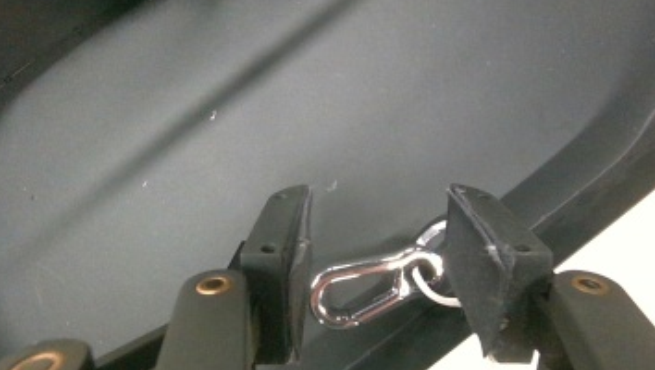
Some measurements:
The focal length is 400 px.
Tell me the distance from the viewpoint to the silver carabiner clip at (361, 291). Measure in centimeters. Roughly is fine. 14 centimeters.
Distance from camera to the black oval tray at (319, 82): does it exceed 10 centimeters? Yes
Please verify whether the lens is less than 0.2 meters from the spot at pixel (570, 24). Yes
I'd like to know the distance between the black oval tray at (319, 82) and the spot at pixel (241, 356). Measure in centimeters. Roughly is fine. My estimate is 11 centimeters.
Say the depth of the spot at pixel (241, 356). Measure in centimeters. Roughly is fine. Roughly 6 centimeters.
